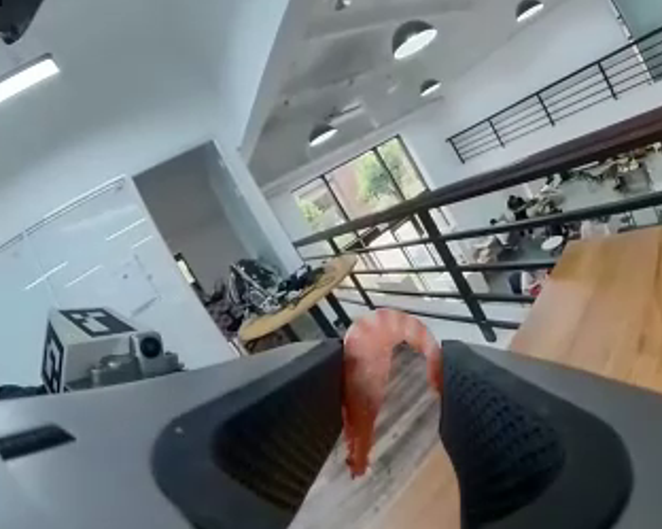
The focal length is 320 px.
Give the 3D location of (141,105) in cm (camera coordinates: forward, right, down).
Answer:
(255.1, -178.7, -133.9)

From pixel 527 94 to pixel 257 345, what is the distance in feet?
20.75

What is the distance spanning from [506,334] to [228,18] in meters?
2.53

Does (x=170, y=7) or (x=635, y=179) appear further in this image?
(x=635, y=179)

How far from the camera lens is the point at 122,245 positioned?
2.61 metres

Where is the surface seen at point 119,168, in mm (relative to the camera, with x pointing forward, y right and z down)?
(2547, -1866, -738)

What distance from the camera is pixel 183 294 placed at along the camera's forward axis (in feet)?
9.17

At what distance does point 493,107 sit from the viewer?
222.70 inches

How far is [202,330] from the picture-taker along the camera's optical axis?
2.88 metres

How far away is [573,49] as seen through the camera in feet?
12.11

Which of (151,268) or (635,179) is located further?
(635,179)

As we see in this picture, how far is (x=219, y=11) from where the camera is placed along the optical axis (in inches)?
70.95

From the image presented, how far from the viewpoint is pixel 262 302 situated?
209.8 centimetres

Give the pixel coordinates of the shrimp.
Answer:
(385, 332)

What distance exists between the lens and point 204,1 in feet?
6.16

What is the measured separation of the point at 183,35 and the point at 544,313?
11.056 feet

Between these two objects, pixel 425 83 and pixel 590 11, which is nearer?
pixel 590 11

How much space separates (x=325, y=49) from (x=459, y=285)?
406.3 cm
